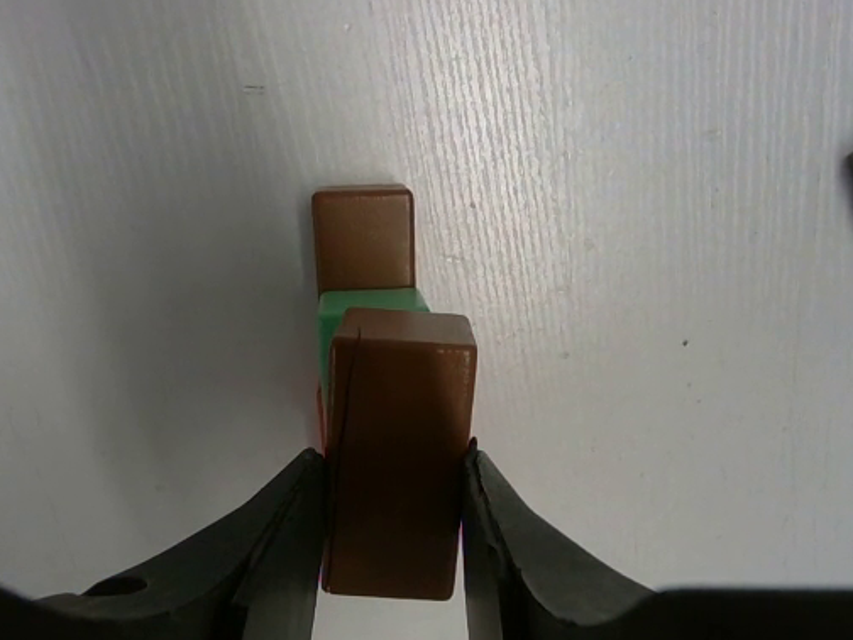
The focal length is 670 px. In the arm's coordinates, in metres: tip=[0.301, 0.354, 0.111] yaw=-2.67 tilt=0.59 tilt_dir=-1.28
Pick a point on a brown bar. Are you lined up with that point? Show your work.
Brown bar: pixel (401, 366)
Spot straight below the gripper: (395, 463)
Error right in the picture ≈ 0.000 m
Error up in the picture ≈ 0.027 m
Picture right, in the arm's axes = (cos(yaw), sin(yaw)) = (cos(-2.67), sin(-2.67)) = (-0.891, -0.454)
Picture up, in the arm's axes = (-sin(yaw), cos(yaw)) = (0.454, -0.891)
Move = error right × picture right + error up × picture up = 0.000 × (-0.891, -0.454) + 0.027 × (0.454, -0.891) = (0.012, -0.024) m
New position = tip + move = (0.301, 0.354) + (0.012, -0.024) = (0.313, 0.330) m
Distance to move = √(0.012² + (-0.024)²) = 0.027 m
Lined up (within 0.02 m)? 0.027 ≥ 0.02, so no
